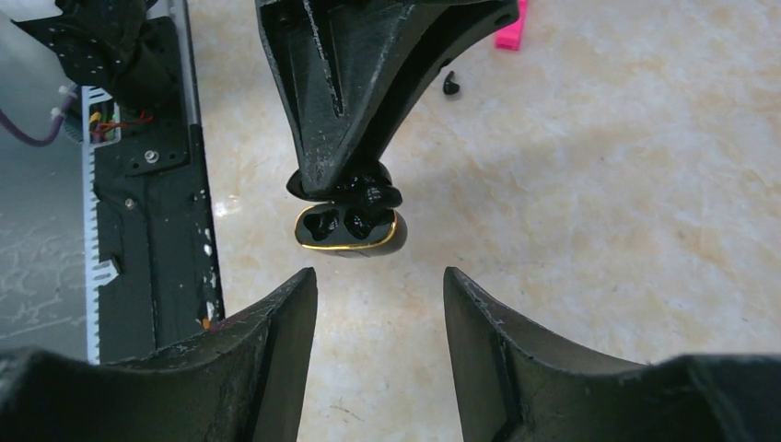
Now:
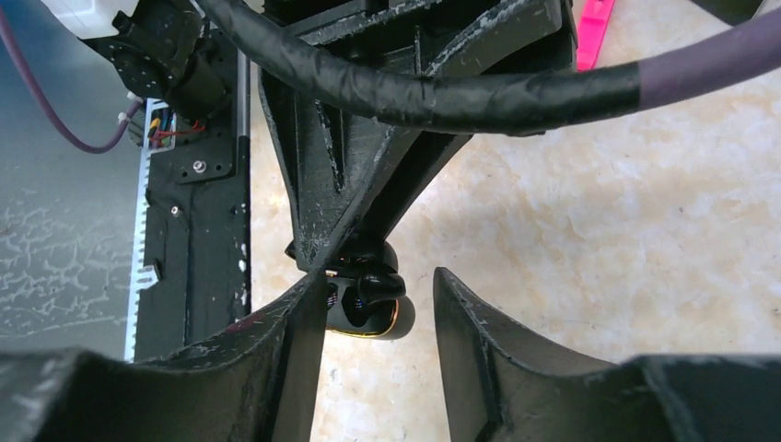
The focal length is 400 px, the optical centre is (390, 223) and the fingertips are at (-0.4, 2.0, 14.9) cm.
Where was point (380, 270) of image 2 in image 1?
[379, 183]
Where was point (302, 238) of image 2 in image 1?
[307, 164]
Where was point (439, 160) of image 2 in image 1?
[413, 96]
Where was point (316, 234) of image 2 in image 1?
[321, 157]
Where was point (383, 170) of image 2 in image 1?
[378, 91]
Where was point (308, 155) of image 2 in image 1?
[306, 90]
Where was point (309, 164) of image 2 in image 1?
[308, 98]
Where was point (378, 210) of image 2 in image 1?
[371, 135]
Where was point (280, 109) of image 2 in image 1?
[277, 50]
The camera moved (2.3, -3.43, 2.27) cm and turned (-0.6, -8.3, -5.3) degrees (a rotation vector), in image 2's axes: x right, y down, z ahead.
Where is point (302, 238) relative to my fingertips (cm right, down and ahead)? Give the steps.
Match in image 1: (307, 164)
Lens distortion: small
Without the rotation = (307, 164) rotated by (0.6, 8.3, 5.3) degrees = (372, 156)
Parallax in y = 156 − 238 = -82 px
Pixels from centre = 156 − 223 = -67 px
Depth = (focal length × move down − pixels from centre × move ahead) / parallax = (400 × (-3.43) − (-67) × 2.27) / (-82) = (-1372 − (-152.09)) / (-82) = -1219.91 / (-82) = 14.9 cm
Right of the camera = (x − centre x) × depth / focal length = (302 − 390) × 14.9 / 400 = -3.3 cm
Down from the camera = (y − centre y) × depth / focal length = (238 − 223) × 14.9 / 400 = 0.6 cm
From the fingertips = (right, down, depth) − fingertips = (-3.3, 0.6, 14.9) − (-0.4, 2.0, 14.9) = (-2.9, -1.4, 0.0) cm
Between the fingers? maybe
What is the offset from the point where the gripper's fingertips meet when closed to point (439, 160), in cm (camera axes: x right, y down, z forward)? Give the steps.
Match in image 1: (413, 96)
Lens distortion: small
Without the rotation = (413, 96) rotated by (0.6, 8.3, 5.3) degrees = (484, 94)
Parallax in y = 94 − 160 = -66 px
Pixels from centre = 94 − 223 = -129 px
Depth = (focal length × move down − pixels from centre × move ahead) / parallax = (400 × (-3.43) − (-129) × 2.27) / (-66) = (-1372 − (-292.83)) / (-66) = -1079.17 / (-66) = 16.4 cm
Right of the camera = (x − centre x) × depth / focal length = (439 − 390) × 16.4 / 400 = 2.0 cm
Down from the camera = (y − centre y) × depth / focal length = (160 − 223) × 16.4 / 400 = -2.6 cm
From the fingertips = (right, down, depth) − fingertips = (2.0, -2.6, 16.4) − (-0.4, 2.0, 14.9) = (2.4, -4.6, 1.5) cm
Between the fingers? no
